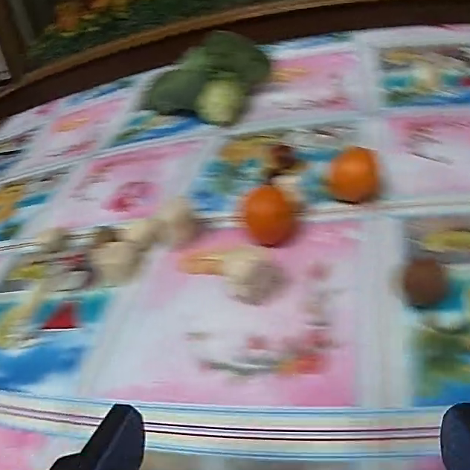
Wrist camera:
Measured side to side, is the brown round fruit at x=424, y=279 larger than 1 centimeter? yes
